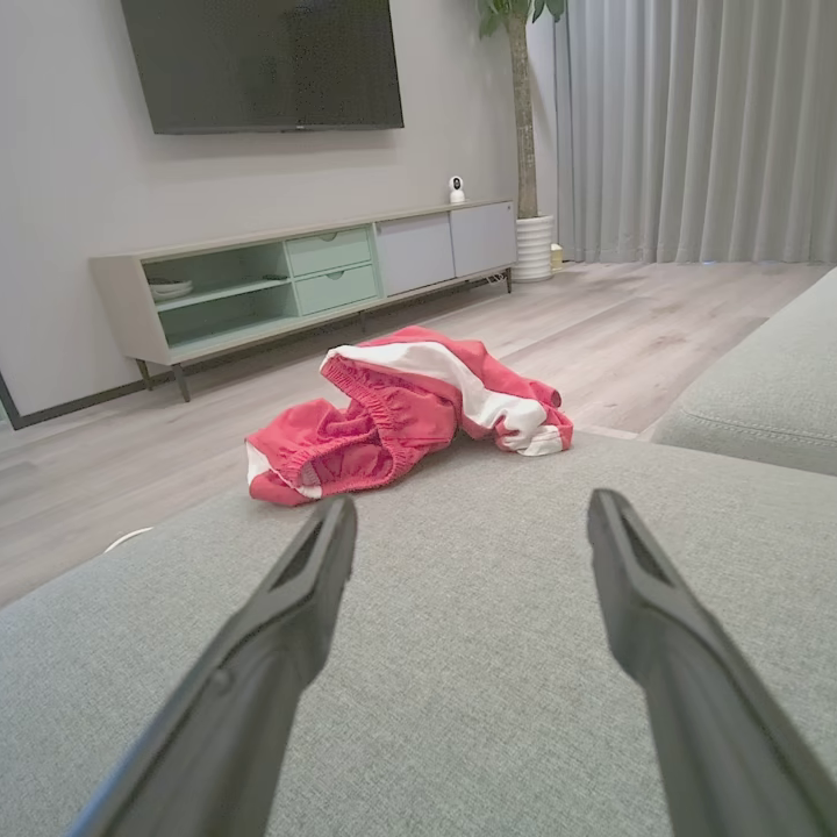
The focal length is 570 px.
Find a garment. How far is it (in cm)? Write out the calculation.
Pixel: (429, 385)
Edge pixels: (386, 336), (412, 466)
Size in the image = √((412 - 386)² + (466 - 336)²) = 133 px
Physical size ≈ 11.2 cm
Depth = focal length · physical size / size in the image = 570 · 11.2 / 133 = 48.0 cm
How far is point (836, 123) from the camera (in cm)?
288.9
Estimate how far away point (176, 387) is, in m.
2.19
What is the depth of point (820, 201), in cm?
307.2
